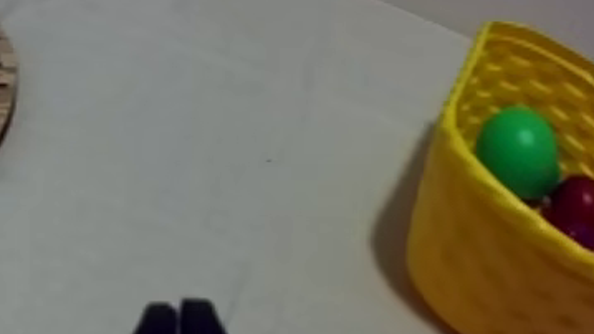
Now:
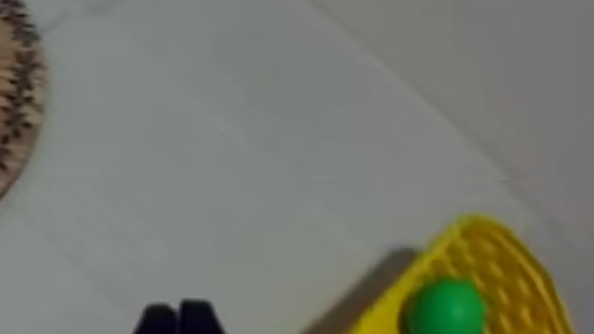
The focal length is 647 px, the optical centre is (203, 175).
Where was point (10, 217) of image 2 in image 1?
[9, 173]
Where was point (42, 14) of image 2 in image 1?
out of view
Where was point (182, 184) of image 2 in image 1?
[188, 106]
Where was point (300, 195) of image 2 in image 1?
[314, 95]
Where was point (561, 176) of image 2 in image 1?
[552, 25]
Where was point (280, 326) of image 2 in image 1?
[353, 211]
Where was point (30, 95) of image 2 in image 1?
out of view
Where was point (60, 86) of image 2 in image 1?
[26, 54]
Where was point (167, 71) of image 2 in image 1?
[133, 23]
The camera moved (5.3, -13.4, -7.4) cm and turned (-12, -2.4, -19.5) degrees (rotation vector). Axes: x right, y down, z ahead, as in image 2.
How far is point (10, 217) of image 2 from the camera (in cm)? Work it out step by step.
In image 1: (9, 173)
Lens distortion: too large to triangulate
Estimated depth ≈ 41.6 cm
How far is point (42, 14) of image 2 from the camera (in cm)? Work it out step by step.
In image 1: out of view, so can't triangulate
Estimated depth ≈ 49.6 cm
